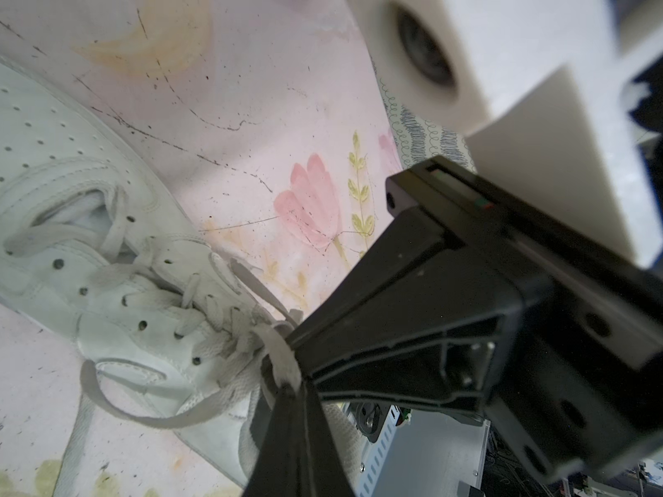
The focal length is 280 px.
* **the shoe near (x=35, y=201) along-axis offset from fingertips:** 41 mm
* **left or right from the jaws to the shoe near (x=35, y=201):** left
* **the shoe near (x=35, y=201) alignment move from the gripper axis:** left by 101 mm, up by 52 mm
